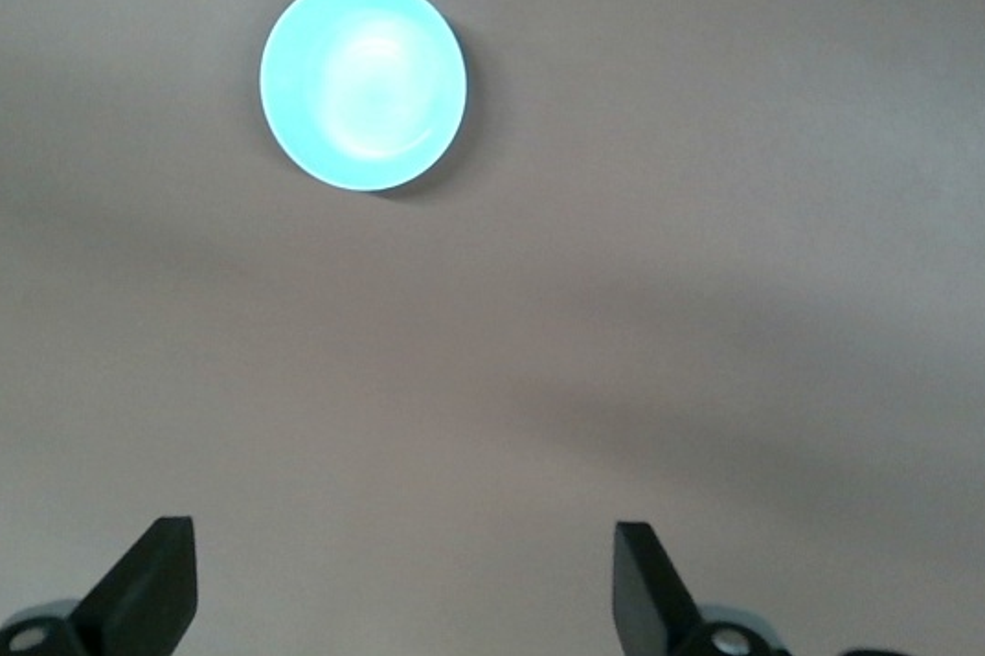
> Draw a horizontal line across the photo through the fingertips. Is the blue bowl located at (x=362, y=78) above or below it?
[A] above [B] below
A
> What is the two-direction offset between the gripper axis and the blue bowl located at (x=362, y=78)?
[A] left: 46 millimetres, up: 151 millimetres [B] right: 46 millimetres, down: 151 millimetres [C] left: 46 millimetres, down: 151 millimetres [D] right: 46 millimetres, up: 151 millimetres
A
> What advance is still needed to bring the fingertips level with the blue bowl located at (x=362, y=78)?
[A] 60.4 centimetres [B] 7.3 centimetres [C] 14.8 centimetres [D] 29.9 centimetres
D
